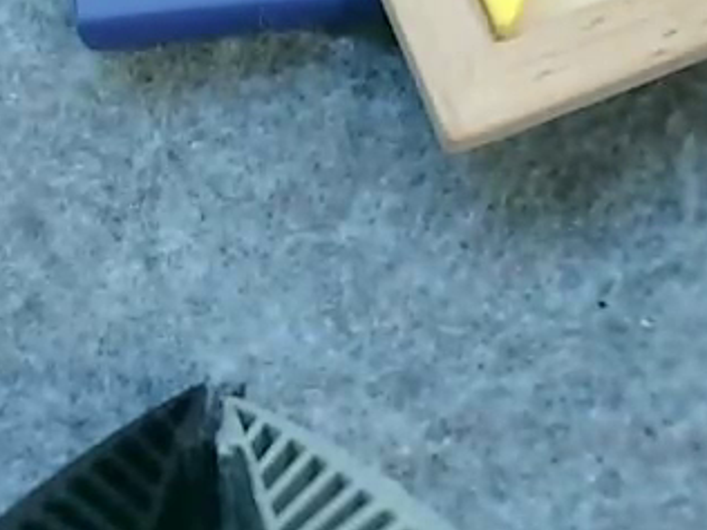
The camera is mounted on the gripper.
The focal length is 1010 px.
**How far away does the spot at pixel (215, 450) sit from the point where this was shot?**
It's about 0.124 m away.

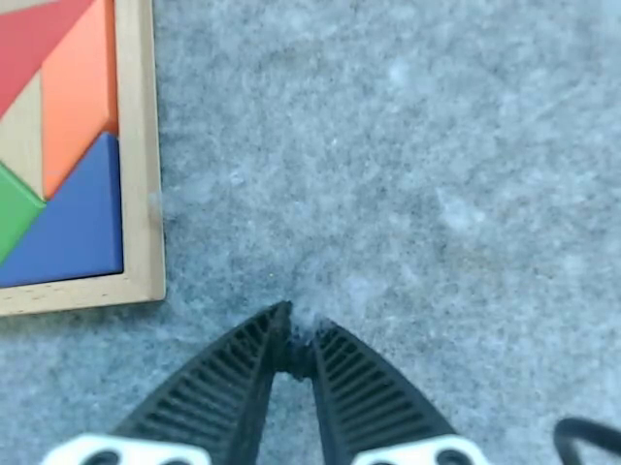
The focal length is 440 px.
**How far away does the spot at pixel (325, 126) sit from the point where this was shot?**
It's about 0.142 m away.

